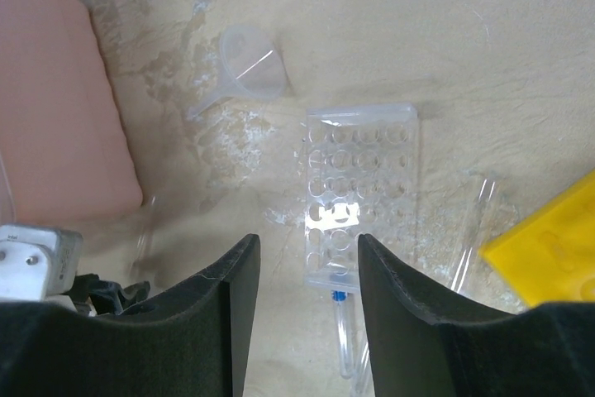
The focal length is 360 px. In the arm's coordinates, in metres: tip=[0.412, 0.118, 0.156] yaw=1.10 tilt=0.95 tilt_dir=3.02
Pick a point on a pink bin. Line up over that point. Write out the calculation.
Pink bin: at (46, 173)
Going straight down, the gripper lands at: (387, 219)
Offset right in the image ≈ -0.249 m
Offset up in the image ≈ 0.036 m
Image right, in the arm's axes = (cos(yaw), sin(yaw)) = (cos(1.10), sin(1.10)) = (0.454, 0.891)
Image up, in the arm's axes = (-sin(yaw), cos(yaw)) = (-0.891, 0.454)
Move = offset right · image right + offset up · image up = -0.249 · (0.454, 0.891) + 0.036 · (-0.891, 0.454) = (-0.145, -0.206) m
Target = tip + move = (0.412, 0.118) + (-0.145, -0.206) = (0.267, -0.088) m
Length of the move = √((-0.145)² + (-0.206)²) = 0.252 m
Lined up before the move (within 0.02 m)? 0.252 ≥ 0.02, so no
